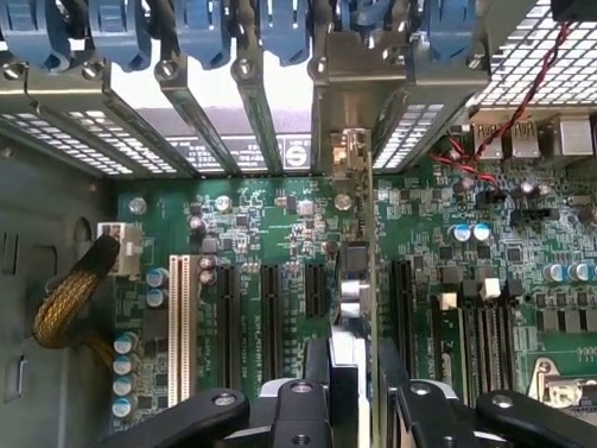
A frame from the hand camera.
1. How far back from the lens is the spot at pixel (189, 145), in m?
0.180 metres.
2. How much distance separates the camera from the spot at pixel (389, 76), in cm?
The spot at pixel (389, 76) sits about 12.2 centimetres away.
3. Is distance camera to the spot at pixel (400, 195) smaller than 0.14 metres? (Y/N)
N
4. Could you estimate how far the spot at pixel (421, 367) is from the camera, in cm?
Roughly 21.7 centimetres from the viewpoint.
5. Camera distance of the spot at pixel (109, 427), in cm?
Looks like 21.7 centimetres.
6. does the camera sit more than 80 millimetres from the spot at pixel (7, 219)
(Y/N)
Y
